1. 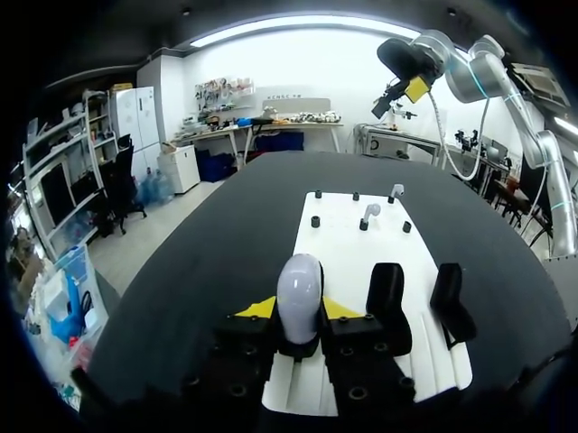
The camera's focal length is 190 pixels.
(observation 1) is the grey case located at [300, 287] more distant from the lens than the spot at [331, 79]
No.

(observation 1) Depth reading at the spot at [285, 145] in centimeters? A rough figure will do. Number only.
256

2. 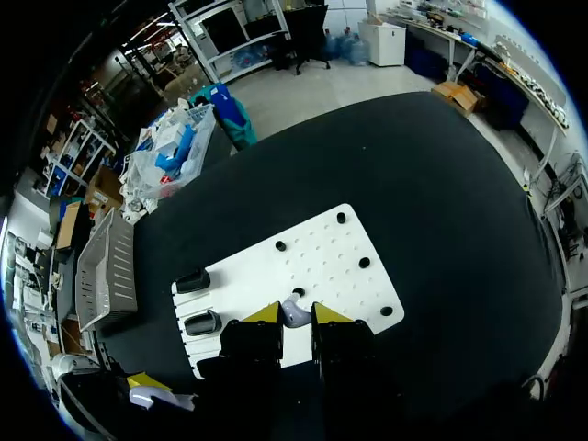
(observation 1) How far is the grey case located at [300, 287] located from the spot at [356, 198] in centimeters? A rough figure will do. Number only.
23

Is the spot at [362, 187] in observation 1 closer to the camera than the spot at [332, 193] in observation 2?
No.

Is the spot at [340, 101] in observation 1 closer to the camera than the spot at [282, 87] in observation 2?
No.

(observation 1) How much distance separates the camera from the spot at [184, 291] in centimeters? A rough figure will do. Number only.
16

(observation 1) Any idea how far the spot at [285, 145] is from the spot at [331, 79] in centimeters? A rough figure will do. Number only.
130

